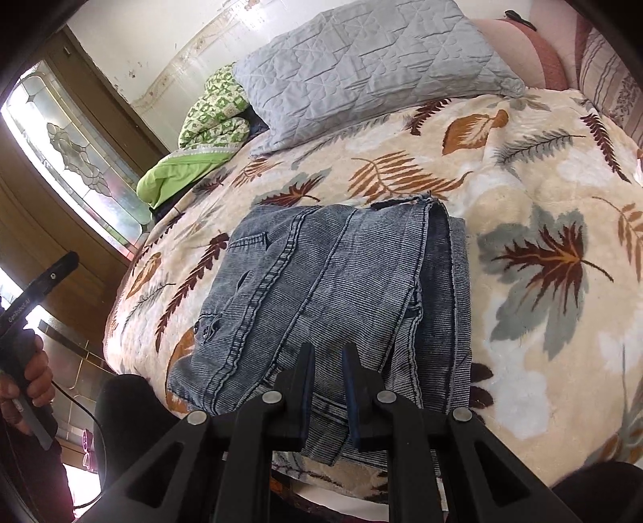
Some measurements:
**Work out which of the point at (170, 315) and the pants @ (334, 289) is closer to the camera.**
The pants @ (334, 289).

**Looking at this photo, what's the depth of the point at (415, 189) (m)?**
Around 0.260 meters.

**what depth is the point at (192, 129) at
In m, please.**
Around 0.563 meters.

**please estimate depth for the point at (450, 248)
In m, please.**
Around 0.157 meters.

